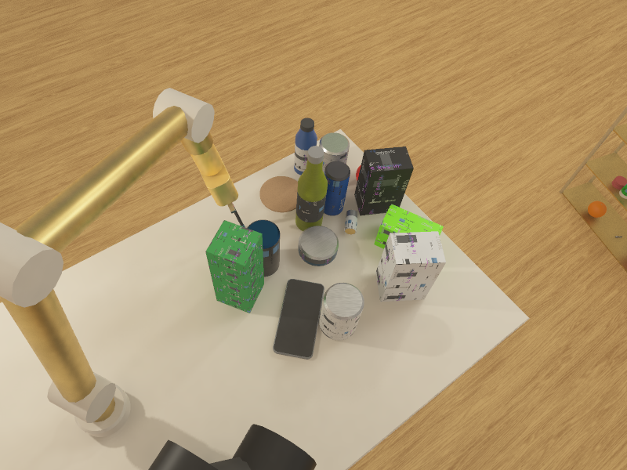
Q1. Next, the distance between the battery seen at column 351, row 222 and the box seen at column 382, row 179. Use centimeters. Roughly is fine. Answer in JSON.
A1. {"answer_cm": 12}

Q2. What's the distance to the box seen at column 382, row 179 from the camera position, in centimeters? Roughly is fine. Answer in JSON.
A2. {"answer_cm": 104}

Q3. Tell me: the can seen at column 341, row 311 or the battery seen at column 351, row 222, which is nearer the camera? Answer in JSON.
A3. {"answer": "can"}

